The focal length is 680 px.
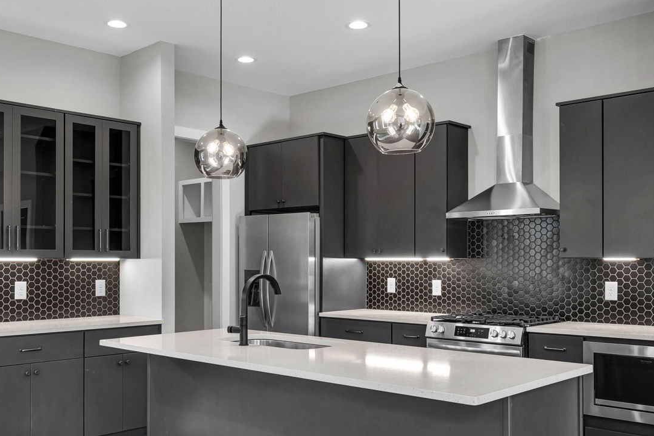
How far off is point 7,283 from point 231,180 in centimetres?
223

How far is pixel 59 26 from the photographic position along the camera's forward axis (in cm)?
496

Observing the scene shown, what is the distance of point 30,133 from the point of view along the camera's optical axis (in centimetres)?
487

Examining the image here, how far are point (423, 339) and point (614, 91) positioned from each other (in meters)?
2.20

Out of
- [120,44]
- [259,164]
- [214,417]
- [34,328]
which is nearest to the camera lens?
[214,417]

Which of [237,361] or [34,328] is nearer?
[237,361]

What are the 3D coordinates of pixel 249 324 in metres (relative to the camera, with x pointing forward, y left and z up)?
(6.30, 0.72, -1.00)

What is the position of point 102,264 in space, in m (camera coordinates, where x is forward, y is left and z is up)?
(5.49, 1.82, -0.38)

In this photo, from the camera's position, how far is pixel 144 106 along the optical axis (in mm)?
5452

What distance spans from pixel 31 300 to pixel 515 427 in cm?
389

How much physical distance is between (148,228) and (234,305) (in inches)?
48.7

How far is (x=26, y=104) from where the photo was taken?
490cm

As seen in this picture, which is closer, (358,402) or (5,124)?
(358,402)

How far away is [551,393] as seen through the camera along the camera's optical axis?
2.67m

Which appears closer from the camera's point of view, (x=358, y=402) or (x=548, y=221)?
(x=358, y=402)

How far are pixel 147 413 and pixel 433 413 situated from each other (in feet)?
6.87

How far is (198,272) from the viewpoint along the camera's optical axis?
7.25 m

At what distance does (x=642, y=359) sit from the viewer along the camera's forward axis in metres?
4.03

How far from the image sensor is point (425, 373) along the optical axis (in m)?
2.59

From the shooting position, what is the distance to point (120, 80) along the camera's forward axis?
18.7 feet

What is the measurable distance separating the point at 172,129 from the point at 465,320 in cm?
268

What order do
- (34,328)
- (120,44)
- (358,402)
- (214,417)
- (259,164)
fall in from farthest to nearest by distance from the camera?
(259,164)
(120,44)
(34,328)
(214,417)
(358,402)

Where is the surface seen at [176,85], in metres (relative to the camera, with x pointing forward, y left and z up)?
(6.06, 1.33, 1.15)
